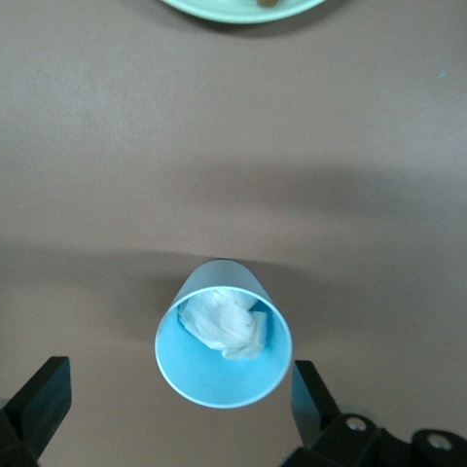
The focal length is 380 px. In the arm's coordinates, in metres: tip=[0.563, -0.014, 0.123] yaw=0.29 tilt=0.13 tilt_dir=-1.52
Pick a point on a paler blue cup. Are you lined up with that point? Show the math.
Paler blue cup: pixel (214, 381)
Where the gripper would land: (192, 308)
Gap right in the picture ≈ 0.013 m
Gap up in the picture ≈ -0.047 m
Picture right, in the arm's axes = (cos(yaw), sin(yaw)) = (cos(0.29), sin(0.29)) = (0.958, 0.286)
Picture up, in the arm's axes = (-sin(yaw), cos(yaw)) = (-0.286, 0.958)
Move = gap right * picture right + gap up * picture up = 0.013 * (0.958, 0.286) + (-0.047) * (-0.286, 0.958) = (0.026, -0.041) m
Goal = tip + move = (0.563, -0.014) + (0.026, -0.041) = (0.589, -0.055) m
Distance to move = sqrt(0.026^2 + (-0.041)^2) = 0.049 m
Lined up (within 0.02 m)? 0.049 >= 0.02, so no
